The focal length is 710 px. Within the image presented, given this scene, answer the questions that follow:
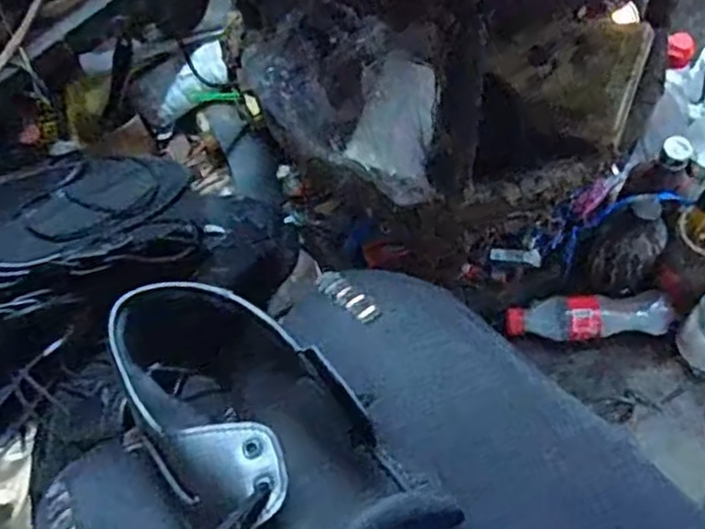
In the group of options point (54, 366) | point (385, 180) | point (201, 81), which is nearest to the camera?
point (385, 180)

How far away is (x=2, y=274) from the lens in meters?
0.689

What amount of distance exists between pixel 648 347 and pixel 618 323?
53 mm

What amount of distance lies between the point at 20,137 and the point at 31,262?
251mm

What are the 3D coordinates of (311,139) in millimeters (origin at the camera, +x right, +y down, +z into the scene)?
(-33, -102, 580)

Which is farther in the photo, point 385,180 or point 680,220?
point 680,220

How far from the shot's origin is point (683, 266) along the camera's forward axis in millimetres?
793

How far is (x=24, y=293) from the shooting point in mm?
678

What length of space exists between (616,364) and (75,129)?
0.723 metres

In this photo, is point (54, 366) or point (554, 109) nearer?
point (554, 109)

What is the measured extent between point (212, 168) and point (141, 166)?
0.144 metres

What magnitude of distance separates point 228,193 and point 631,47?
560 mm

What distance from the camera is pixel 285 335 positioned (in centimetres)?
40.5

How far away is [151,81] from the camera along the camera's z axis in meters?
0.918

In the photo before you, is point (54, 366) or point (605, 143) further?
point (54, 366)

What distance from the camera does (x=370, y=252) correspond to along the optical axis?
829 mm

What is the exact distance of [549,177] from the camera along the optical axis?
0.597 m

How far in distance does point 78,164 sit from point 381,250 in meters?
0.360

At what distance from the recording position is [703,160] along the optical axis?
32.56 inches

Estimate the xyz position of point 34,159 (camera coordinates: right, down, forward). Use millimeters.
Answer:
(-381, -126, 875)

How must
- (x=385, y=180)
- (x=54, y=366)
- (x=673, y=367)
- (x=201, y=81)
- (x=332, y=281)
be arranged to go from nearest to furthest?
(x=332, y=281), (x=385, y=180), (x=54, y=366), (x=673, y=367), (x=201, y=81)

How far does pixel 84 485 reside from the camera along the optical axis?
15.35 inches

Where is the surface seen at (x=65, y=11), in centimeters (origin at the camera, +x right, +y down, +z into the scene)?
(-29.4, -25.9, 74.4)
